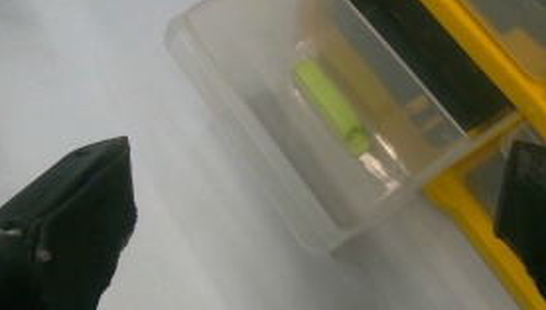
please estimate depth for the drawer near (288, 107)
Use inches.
Around 11.1 in
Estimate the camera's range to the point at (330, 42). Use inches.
Around 9.2 in
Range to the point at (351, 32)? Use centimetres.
Around 20.5 cm
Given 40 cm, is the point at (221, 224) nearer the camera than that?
Yes
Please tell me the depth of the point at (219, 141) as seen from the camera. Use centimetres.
Around 27.4 cm
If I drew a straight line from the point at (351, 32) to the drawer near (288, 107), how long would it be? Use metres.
Around 0.087 m
